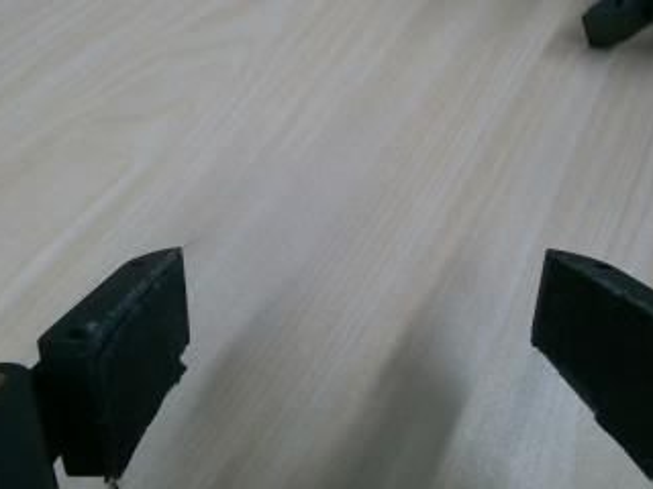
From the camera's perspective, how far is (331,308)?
0.129 meters

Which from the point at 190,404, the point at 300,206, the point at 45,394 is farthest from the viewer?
the point at 300,206

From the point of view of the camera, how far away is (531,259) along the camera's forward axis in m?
0.141

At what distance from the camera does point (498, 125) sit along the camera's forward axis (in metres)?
0.164

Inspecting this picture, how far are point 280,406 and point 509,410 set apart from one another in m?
0.062

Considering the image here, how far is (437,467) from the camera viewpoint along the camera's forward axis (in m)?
0.112

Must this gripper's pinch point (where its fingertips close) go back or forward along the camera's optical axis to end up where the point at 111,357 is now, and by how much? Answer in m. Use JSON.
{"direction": "back", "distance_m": 0.048}

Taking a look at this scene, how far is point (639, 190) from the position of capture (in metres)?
0.156

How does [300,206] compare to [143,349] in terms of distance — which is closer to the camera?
[143,349]

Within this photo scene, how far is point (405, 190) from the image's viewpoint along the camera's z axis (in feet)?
0.487

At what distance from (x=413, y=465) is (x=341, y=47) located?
150 millimetres

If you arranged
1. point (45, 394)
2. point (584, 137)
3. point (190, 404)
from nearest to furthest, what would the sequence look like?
point (45, 394) < point (190, 404) < point (584, 137)

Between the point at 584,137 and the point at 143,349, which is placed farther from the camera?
the point at 584,137

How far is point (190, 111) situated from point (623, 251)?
0.505ft

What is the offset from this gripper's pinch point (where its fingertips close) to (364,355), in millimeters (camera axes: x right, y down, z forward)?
(2, 23, 10)

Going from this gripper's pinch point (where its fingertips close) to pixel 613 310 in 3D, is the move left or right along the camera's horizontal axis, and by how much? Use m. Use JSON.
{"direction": "right", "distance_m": 0.040}

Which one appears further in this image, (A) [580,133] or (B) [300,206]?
(A) [580,133]

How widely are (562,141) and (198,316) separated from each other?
5.57 inches

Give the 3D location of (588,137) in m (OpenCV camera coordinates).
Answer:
(0.098, -0.040, 0.165)

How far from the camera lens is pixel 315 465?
11.1 cm

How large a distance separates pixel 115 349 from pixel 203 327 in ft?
0.189

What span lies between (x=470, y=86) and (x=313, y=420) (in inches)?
5.32

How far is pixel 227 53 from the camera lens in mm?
170

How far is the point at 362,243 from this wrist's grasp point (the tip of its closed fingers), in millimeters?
26

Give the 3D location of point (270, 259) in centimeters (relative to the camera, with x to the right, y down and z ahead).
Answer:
(-1.7, 0.5, 13.4)

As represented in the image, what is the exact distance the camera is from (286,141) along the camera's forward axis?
15.4 centimetres

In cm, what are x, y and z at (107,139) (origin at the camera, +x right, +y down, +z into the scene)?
(-7.4, -3.6, 14.9)
